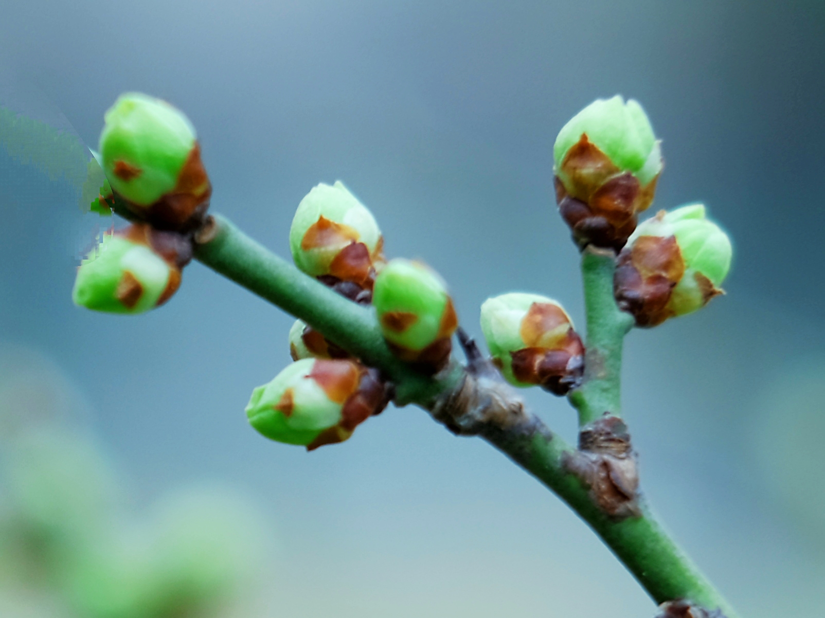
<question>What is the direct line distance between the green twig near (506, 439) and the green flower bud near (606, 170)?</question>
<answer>14mm</answer>
